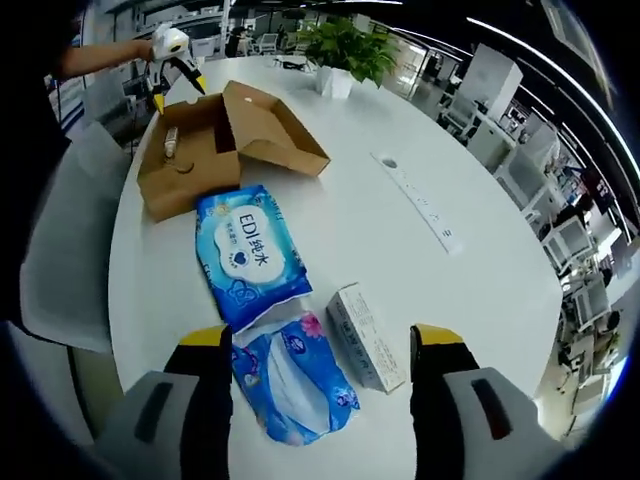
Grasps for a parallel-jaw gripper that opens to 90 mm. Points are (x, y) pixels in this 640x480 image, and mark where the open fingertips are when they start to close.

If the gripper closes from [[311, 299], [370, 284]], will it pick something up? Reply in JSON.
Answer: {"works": false, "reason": "off_balance"}

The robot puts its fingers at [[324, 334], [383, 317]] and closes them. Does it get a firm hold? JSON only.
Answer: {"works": true}

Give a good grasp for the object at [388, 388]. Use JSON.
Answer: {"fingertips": [[334, 358], [388, 326]]}

